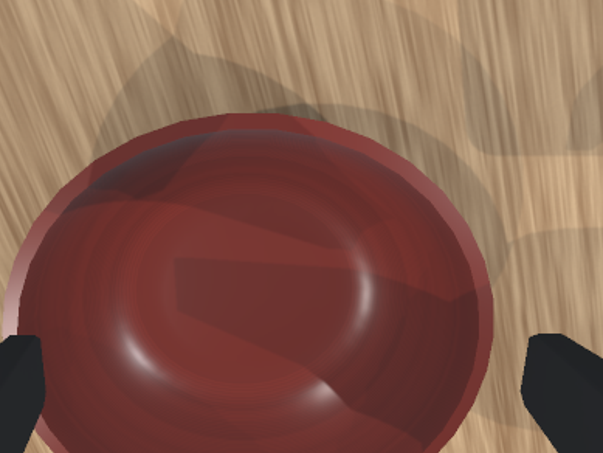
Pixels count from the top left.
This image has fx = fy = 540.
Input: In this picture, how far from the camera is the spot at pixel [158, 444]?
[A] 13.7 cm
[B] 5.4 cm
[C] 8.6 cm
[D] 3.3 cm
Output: A
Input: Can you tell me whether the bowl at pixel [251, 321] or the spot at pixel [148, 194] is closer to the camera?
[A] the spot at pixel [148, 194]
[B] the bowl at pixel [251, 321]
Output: A
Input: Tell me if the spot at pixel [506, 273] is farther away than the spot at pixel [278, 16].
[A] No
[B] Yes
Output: B
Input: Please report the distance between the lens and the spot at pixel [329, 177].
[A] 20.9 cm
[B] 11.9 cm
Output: B
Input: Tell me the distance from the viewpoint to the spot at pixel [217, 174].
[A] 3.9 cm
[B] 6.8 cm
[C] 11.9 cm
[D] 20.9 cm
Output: C
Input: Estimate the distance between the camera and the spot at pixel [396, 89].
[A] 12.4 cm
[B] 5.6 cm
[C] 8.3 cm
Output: A
